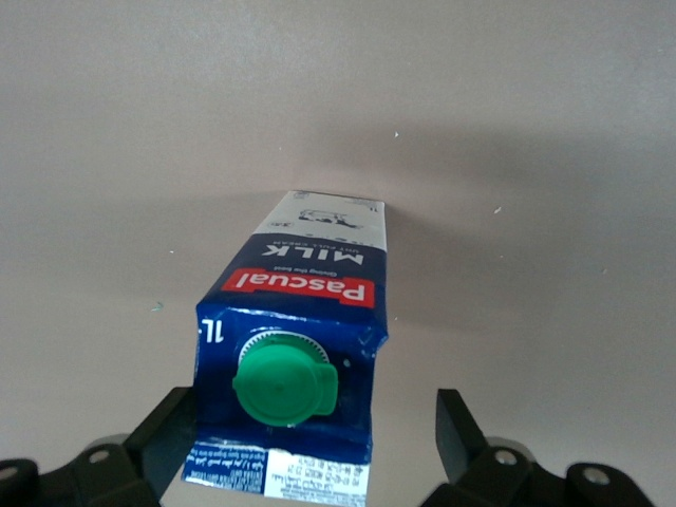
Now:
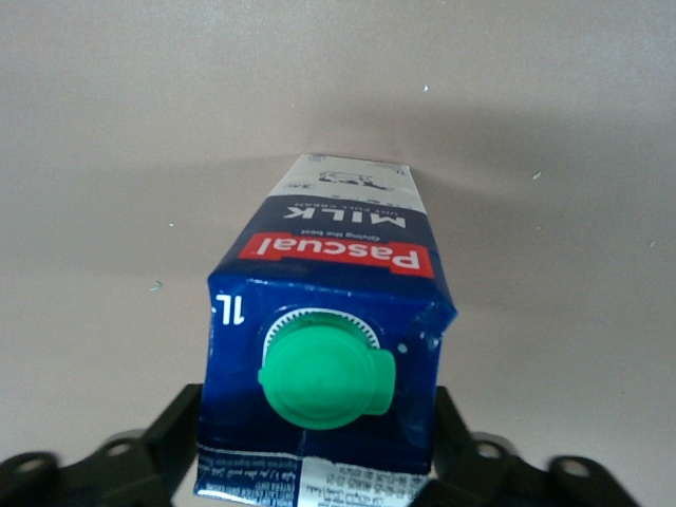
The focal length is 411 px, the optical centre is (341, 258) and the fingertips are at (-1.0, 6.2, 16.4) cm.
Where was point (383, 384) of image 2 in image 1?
[329, 391]
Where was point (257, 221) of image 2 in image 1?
[240, 257]
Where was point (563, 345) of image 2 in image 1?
[528, 363]
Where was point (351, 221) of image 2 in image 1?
[317, 258]
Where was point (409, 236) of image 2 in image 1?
[362, 271]
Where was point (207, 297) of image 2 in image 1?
[195, 321]
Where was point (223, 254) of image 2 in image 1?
[211, 285]
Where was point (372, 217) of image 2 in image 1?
[335, 254]
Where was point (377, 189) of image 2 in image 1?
[347, 227]
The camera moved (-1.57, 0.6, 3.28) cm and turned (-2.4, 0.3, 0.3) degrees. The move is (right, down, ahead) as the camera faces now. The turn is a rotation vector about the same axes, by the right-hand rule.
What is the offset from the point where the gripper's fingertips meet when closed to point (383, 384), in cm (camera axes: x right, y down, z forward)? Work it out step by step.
Match in image 1: (329, 391)
Lens distortion: small
Without the rotation = (329, 391) rotated by (2.4, -0.3, -0.3) degrees = (328, 372)
Shift in x = 328 - 383 = -55 px
Pixels from centre = 328 - 341 = -13 px
Depth = (focal length * move right - pixels from centre * move ahead) / shift = (411 * (-1.57) - (-13) * 3.28) / (-55) = (-645.27 - (-42.64)) / (-55) = -602.63 / (-55) = 11.0 cm
Right of the camera = (x - centre x) * depth / focal length = (383 - 341) * 11.0 / 411 = 1.1 cm
Down from the camera = (y - centre y) * depth / focal length = (384 - 258) * 11.0 / 411 = 3.4 cm
From the fingertips = (right, down, depth) - fingertips = (1.1, 3.4, 11.0) - (-1.0, 6.2, 16.4) = (2.1, -2.8, -5.4) cm
Between the fingers? no
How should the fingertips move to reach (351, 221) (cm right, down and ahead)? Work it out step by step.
Match in image 1: (317, 258)
Lens distortion: small
Without the rotation = (317, 258) rotated by (2.4, -0.3, -0.3) degrees = (315, 241)
Shift in x = 315 - 351 = -36 px
Pixels from centre = 315 - 341 = -26 px
Depth = (focal length * move right - pixels from centre * move ahead) / shift = (411 * (-1.57) - (-26) * 3.28) / (-36) = (-645.27 - (-85.28)) / (-36) = -559.99 / (-36) = 15.6 cm
Right of the camera = (x - centre x) * depth / focal length = (351 - 341) * 15.6 / 411 = 0.4 cm
Down from the camera = (y - centre y) * depth / focal length = (221 - 258) * 15.6 / 411 = -1.4 cm
From the fingertips = (right, down, depth) - fingertips = (0.4, -1.4, 15.6) - (-1.0, 6.2, 16.4) = (1.4, -7.6, -0.8) cm
Between the fingers? no
